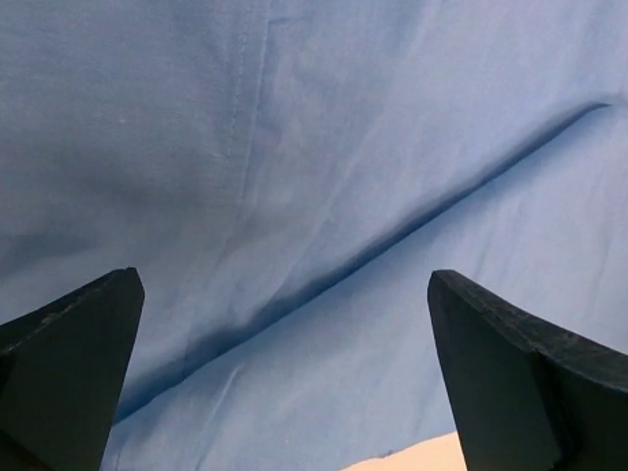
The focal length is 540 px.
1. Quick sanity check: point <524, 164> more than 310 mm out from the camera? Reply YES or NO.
NO.
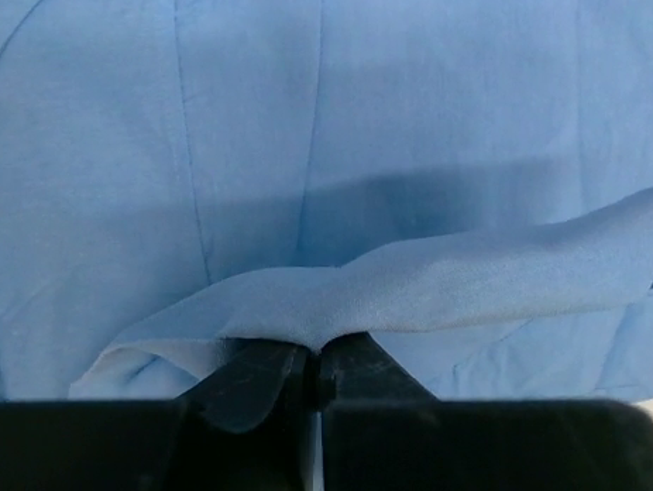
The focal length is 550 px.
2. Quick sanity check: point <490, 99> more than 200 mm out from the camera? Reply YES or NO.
YES.
